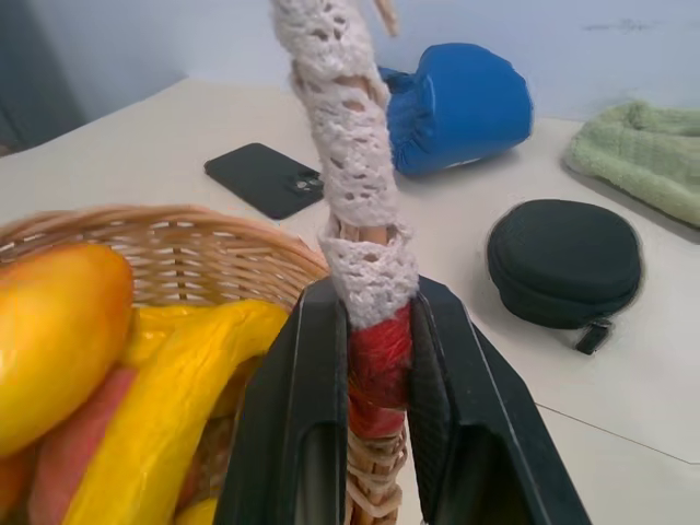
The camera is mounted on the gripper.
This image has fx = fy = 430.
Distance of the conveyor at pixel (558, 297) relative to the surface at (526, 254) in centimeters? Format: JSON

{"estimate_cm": null}

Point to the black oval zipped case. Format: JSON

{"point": [563, 264]}

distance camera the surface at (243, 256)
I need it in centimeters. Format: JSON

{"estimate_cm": 21}

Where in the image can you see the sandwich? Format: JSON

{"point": null}

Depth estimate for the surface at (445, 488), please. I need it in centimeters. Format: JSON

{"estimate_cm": 6}

